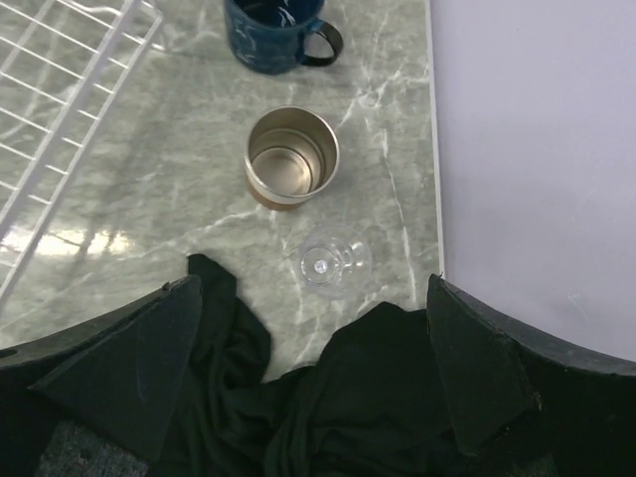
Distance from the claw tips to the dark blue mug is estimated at 10.4 inches.
